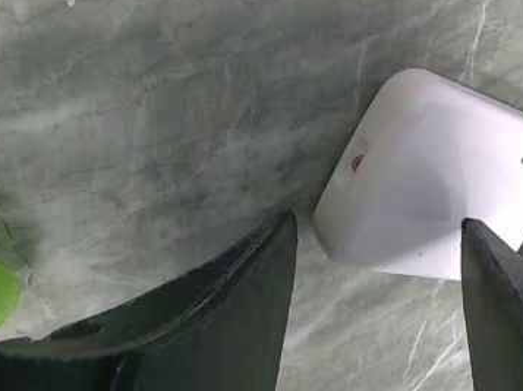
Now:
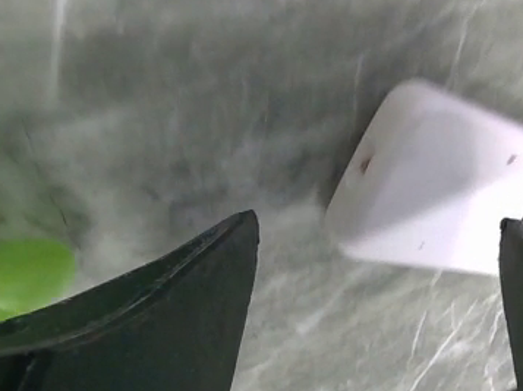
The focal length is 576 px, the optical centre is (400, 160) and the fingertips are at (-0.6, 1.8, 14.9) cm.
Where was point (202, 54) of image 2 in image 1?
[175, 37]
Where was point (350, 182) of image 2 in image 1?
[341, 183]
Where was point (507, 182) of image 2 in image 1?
[519, 185]
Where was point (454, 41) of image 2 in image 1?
[472, 27]
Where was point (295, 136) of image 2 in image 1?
[286, 134]
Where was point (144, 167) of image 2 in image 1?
[105, 170]
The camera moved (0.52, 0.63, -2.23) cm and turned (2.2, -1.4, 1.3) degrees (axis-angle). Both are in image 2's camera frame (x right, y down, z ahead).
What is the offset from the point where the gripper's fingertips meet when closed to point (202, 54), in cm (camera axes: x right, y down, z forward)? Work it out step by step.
Match in image 1: (175, 37)
Lens distortion: small
Without the rotation = (175, 37) rotated by (-2.2, 1.4, -1.3) degrees = (190, 66)
Disparity in x = 190 − 202 = -12 px
Pixels from centre = 190 − 400 = -210 px
Depth = (focal length × move right − pixels from centre × move ahead) / disparity = (576 × 0.52 − (-210) × (-2.23)) / (-12) = (299.52 − 468.3) / (-12) = -168.78 / (-12) = 14.1 cm
Right of the camera = (x − centre x) × depth / focal length = (202 − 400) × 14.1 / 576 = -4.8 cm
Down from the camera = (y − centre y) × depth / focal length = (54 − 160) × 14.1 / 576 = -2.6 cm
From the fingertips = (right, down, depth) − fingertips = (-4.8, -2.6, 14.1) − (-0.6, 1.8, 14.9) = (-4.2, -4.4, -0.8) cm
Would closing now pinch that exact spot? no
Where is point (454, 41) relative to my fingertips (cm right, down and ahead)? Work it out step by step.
Match in image 1: (472, 27)
Lens distortion: small
Without the rotation = (472, 27) rotated by (-2.2, 1.4, -1.3) degrees = (483, 48)
Disparity in x = 483 − 454 = 29 px
Pixels from centre = 483 − 400 = 83 px
Depth = (focal length × move right − pixels from centre × move ahead) / disparity = (576 × 0.52 − 83 × (-2.23)) / 29 = (299.52 − (-185.09)) / 29 = 484.61 / 29 = 16.7 cm
Right of the camera = (x − centre x) × depth / focal length = (454 − 400) × 16.7 / 576 = 1.6 cm
Down from the camera = (y − centre y) × depth / focal length = (41 − 160) × 16.7 / 576 = -3.5 cm
From the fingertips = (right, down, depth) − fingertips = (1.6, -3.5, 16.7) − (-0.6, 1.8, 14.9) = (2.2, -5.3, 1.8) cm
Would closing now pinch that exact spot? no
